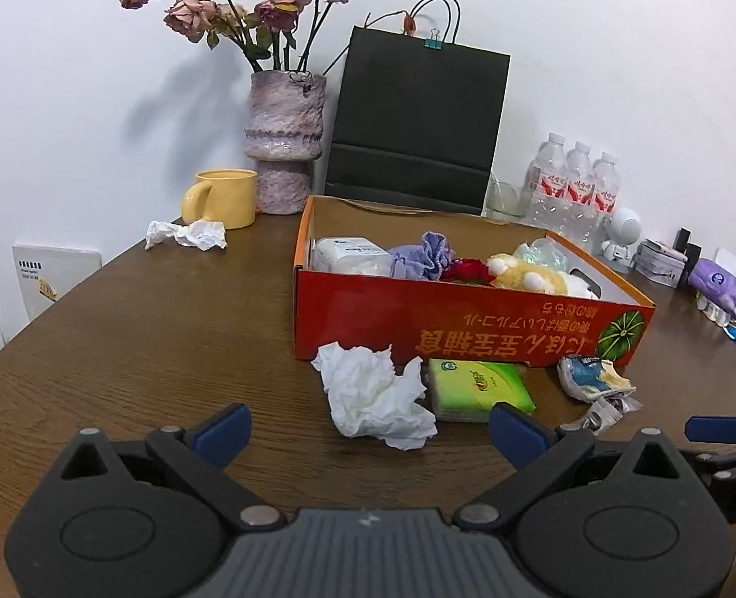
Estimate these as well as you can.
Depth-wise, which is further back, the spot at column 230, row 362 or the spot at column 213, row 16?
spot at column 213, row 16
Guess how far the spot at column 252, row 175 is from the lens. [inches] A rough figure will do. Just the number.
20
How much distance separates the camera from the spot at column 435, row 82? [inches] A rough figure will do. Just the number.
20
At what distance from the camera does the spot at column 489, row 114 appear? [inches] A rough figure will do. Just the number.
20
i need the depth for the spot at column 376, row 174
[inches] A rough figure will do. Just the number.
22
